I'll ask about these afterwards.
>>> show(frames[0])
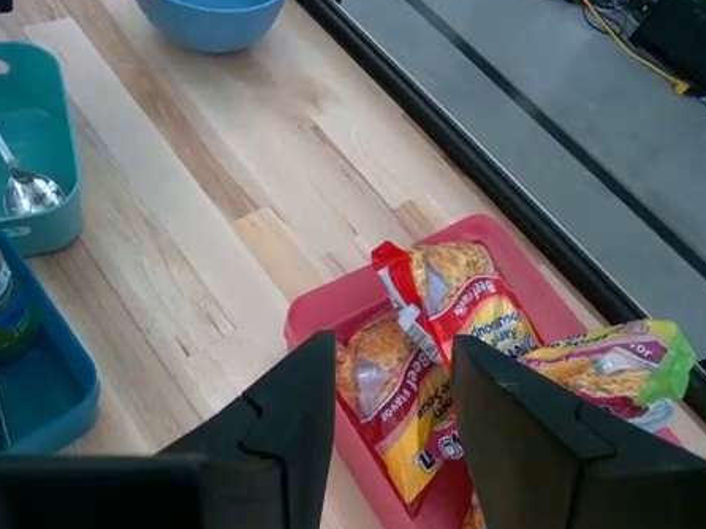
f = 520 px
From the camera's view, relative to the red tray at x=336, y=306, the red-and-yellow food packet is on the right.
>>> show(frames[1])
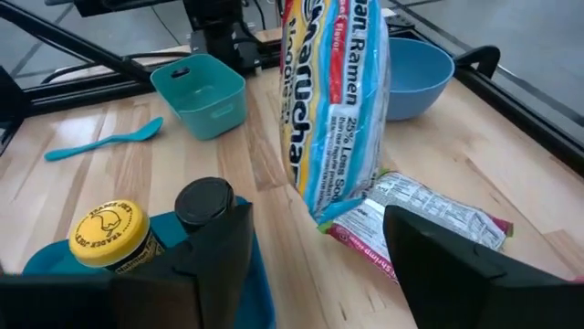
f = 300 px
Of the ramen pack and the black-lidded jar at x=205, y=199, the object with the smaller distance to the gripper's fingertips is the ramen pack.
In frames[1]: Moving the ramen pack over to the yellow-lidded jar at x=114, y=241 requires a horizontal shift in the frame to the left.
